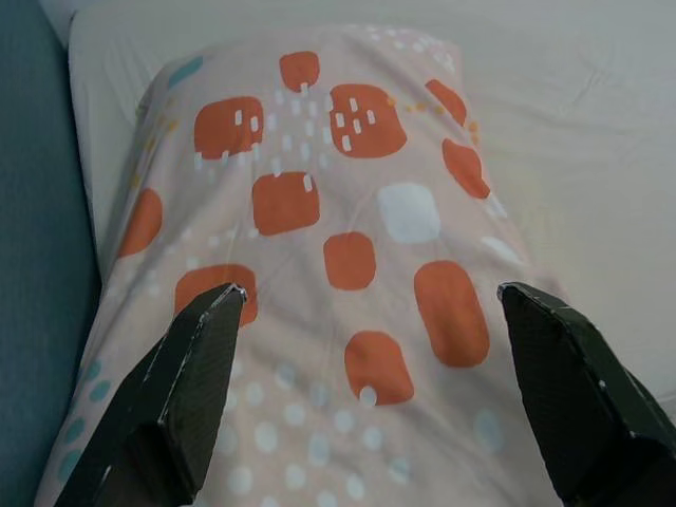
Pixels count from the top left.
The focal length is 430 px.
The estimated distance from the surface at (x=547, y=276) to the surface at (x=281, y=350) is 0.206 meters.
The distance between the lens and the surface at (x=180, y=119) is 0.376 meters.
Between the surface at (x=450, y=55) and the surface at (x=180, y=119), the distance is 0.317 meters.
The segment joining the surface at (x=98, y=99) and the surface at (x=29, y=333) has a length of 0.383 meters.
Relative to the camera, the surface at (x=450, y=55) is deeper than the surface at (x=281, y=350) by 0.233 meters.
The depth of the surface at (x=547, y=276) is 0.325 meters.
